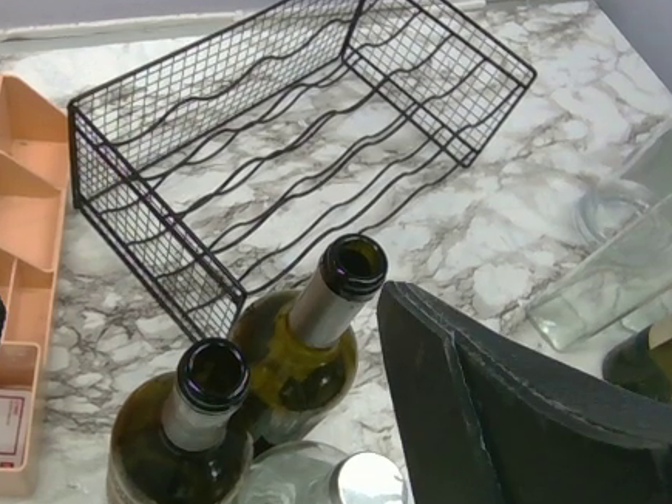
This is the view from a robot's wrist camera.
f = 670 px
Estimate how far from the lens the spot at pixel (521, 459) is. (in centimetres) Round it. 9
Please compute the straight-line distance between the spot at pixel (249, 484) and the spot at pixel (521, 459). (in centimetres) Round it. 34
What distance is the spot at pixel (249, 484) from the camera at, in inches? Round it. 16
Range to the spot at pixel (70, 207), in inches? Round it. 23
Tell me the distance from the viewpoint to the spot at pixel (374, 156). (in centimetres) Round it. 72
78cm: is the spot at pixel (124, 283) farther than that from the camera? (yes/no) No.
